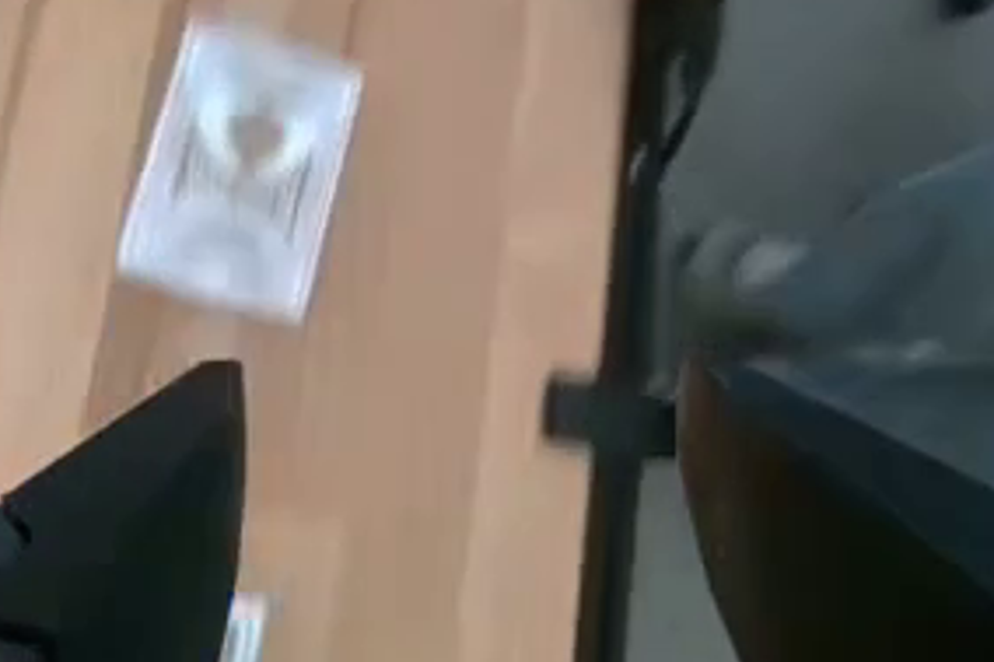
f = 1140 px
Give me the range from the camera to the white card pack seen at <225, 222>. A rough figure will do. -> around 381 mm
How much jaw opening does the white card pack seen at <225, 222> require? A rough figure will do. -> around 64 mm
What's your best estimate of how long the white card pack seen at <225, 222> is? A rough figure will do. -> around 94 mm
